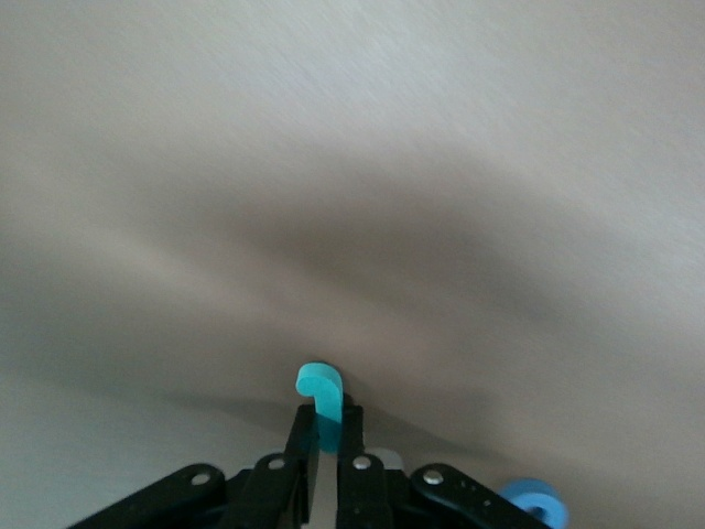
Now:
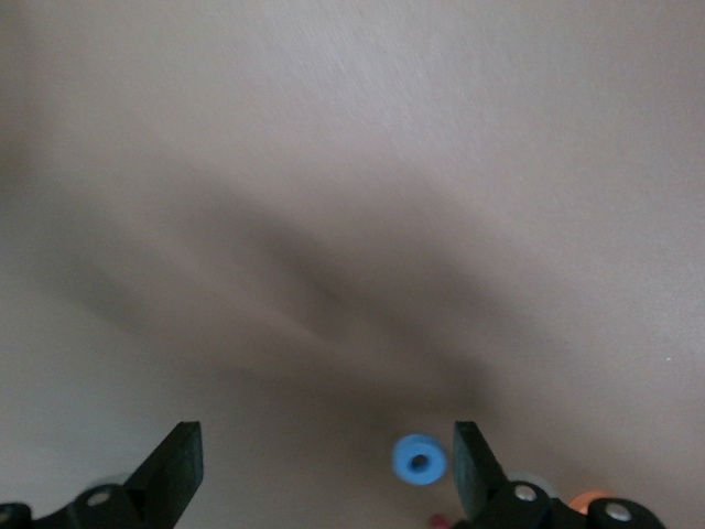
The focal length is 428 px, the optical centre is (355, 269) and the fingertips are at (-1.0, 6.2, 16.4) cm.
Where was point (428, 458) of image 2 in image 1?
[544, 511]
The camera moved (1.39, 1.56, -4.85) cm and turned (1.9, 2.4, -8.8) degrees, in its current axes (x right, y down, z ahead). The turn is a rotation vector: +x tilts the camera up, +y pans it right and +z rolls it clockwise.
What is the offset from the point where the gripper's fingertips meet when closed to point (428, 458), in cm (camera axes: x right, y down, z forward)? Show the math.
Match in image 1: (544, 511)
Lens distortion: small
Without the rotation = (544, 511) rotated by (-1.9, -2.4, 8.8) degrees = (486, 551)
Shift in y = 551 - 458 = 93 px
Pixels from centre = 551 - 269 = 282 px
Depth = (focal length * move down - pixels from centre * move ahead) / shift = (428 * 1.56 - 282 * (-4.85)) / 93 = (667.68 - (-1367.7)) / 93 = 2035.38 / 93 = 21.9 cm
Right of the camera = (x - centre x) * depth / focal length = (428 - 355) * 21.9 / 428 = 3.7 cm
Down from the camera = (y - centre y) * depth / focal length = (458 - 269) * 21.9 / 428 = 9.7 cm
Offset = (right, down, depth) - fingertips = (3.7, 9.7, 21.9) - (-1.0, 6.2, 16.4) = (4.7, 3.5, 5.5) cm
Between the fingers? no
